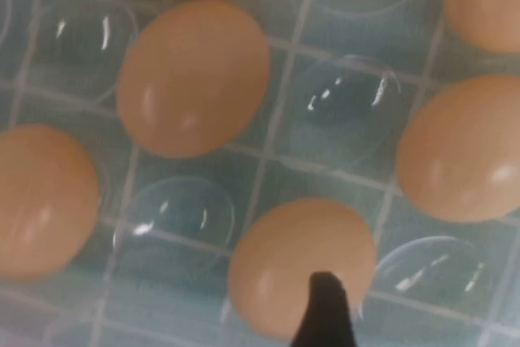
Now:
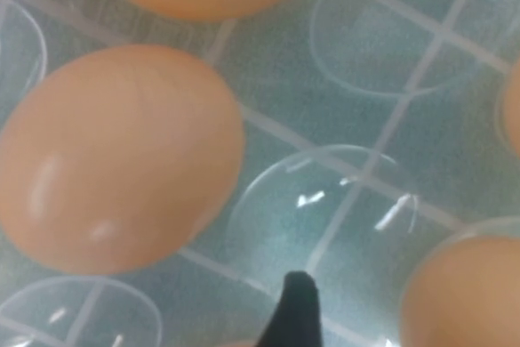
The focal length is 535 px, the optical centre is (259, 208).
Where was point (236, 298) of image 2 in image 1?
[347, 197]
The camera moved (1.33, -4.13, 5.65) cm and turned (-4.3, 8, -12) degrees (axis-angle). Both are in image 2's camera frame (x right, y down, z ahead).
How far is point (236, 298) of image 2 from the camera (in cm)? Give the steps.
Same point in image 1: (347, 197)
Lens distortion: small
Corrected for the turn = (347, 197) rotated by (4.3, -8, 12) degrees = (277, 168)
Parallax in y = 168 - 298 = -130 px
Pixels from centre = 168 - 208 = -40 px
Depth = (focal length * move down - pixels from centre * move ahead) / parallax = (535 * (-4.13) - (-40) * 5.65) / (-130) = (-2209.55 - (-226)) / (-130) = -1983.55 / (-130) = 15.3 cm
